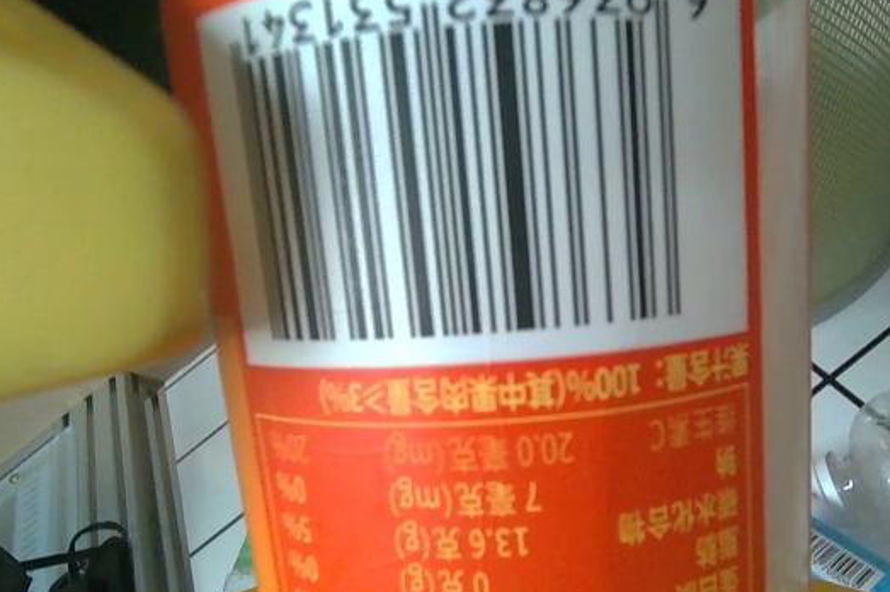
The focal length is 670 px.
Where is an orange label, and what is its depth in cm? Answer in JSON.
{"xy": [504, 375], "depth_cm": 4.5}
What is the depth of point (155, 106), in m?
0.04
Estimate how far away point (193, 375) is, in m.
0.61
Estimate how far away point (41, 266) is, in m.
0.04
